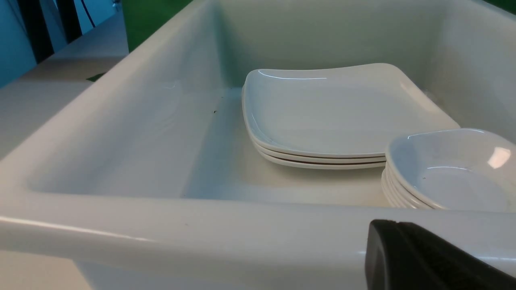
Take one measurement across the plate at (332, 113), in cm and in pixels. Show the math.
Physical size ≈ 23.0 cm
Edges: (244, 116), (437, 107)
Size in the image = √((437 − 244)² + (116 − 107)²) = 193 px
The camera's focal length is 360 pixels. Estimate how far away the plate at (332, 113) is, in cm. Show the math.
Distance from the camera = focal length × physical size ÷ size in the image = 360 × 23.0 ÷ 193 = 42.9 cm
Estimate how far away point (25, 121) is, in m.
0.527
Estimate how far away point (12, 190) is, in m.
0.165
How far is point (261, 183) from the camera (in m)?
0.377
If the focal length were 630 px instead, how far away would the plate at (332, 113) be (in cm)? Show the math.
Distance from the camera = focal length × physical size ÷ size in the image = 630 × 23.0 ÷ 193 = 75.1 cm
